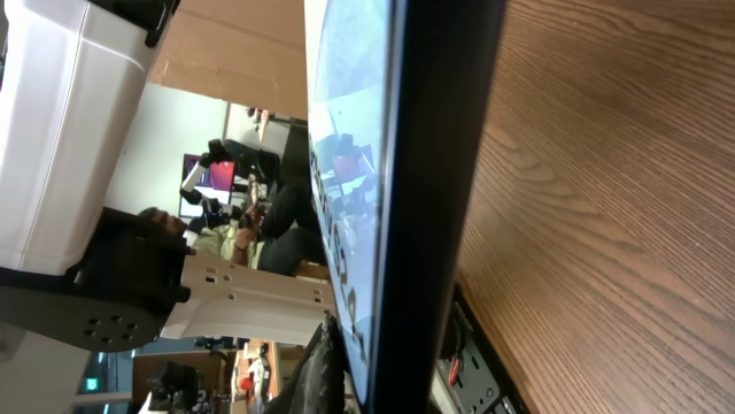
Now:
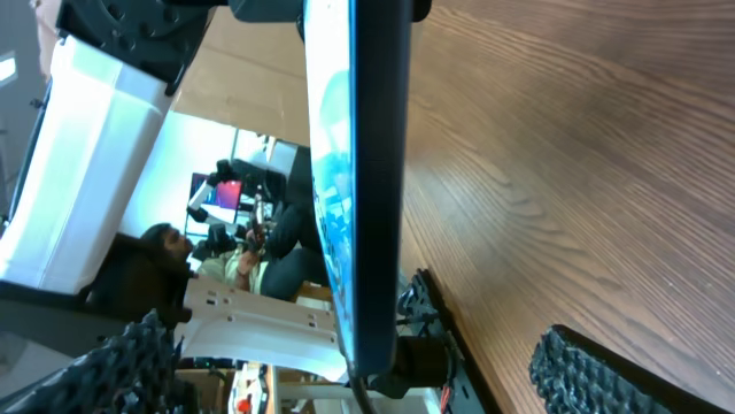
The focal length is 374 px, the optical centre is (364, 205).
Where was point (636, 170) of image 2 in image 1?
[659, 126]
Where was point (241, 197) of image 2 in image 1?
[235, 178]
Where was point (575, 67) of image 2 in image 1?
[591, 20]
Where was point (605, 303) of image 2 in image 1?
[624, 267]
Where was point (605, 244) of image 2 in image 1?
[624, 206]
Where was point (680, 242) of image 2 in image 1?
[709, 199]
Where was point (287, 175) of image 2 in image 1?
[281, 156]
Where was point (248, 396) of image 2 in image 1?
[250, 374]
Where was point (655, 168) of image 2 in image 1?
[680, 123]
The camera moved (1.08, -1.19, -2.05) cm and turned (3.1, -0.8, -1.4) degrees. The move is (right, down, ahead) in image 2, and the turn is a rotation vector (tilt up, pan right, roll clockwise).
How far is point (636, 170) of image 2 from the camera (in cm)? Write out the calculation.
In image 1: (659, 126)
Lens distortion: small
Corrected for the turn = (659, 126) rotated by (-3.1, 0.8, 1.4) degrees = (666, 153)
Disparity in x = 666 − 636 = 30 px
Pixels from centre = 666 − 364 = 302 px
Depth = (focal length × move right − pixels from centre × move ahead) / disparity = (374 × 1.08 − 302 × (-2.05)) / 30 = (403.92 − (-619.1)) / 30 = 1023.02 / 30 = 34.1 cm
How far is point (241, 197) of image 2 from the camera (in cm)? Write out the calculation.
In image 1: (235, 178)
Lens distortion: small
Corrected for the turn = (235, 178) rotated by (-3.1, 0.8, 1.4) degrees = (242, 195)
Disparity in y = 195 − 197 = -2 px, too small to triangulate
Estimated depth ≈ 301.7 cm
